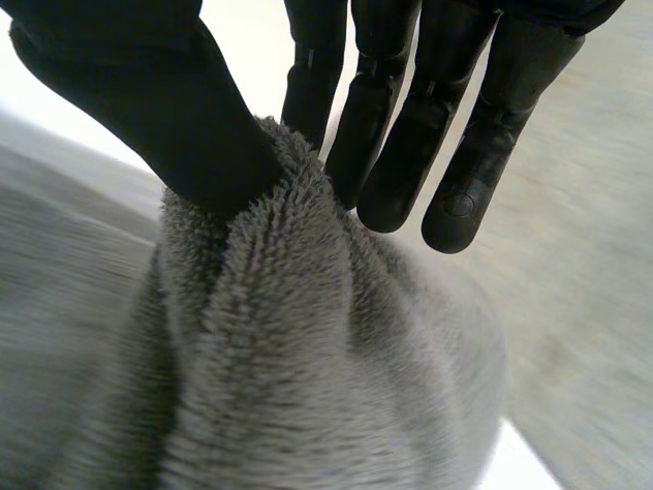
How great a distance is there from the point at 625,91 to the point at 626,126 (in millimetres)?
49

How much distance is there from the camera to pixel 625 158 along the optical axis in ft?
1.739

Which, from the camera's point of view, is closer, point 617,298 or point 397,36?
point 397,36

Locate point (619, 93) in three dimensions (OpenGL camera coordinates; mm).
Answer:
(396, 205, -545)

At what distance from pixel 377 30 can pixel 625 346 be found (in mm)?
538

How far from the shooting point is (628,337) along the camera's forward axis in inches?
19.32

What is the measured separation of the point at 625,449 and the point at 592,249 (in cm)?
23.8

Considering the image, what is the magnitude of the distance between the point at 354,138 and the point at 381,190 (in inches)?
0.99

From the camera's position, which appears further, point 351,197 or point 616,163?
point 616,163

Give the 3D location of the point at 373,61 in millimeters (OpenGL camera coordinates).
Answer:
(15, 60, -133)

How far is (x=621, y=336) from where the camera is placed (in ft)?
1.624

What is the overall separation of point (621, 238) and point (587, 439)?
252 mm

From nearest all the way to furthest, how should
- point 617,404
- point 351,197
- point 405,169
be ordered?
point 405,169 < point 351,197 < point 617,404

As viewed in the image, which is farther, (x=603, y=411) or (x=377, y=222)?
(x=603, y=411)

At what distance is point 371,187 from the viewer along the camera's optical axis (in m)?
0.127

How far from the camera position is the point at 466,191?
0.376ft

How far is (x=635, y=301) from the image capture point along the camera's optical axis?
494 millimetres

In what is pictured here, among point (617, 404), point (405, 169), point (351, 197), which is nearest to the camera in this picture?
point (405, 169)

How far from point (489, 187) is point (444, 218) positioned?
15 mm

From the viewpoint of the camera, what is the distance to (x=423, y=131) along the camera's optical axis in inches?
4.83

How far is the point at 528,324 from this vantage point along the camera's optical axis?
55.5 centimetres

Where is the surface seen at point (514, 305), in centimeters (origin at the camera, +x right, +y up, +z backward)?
(26.2, -8.4, -56.9)

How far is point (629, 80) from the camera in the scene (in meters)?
0.540
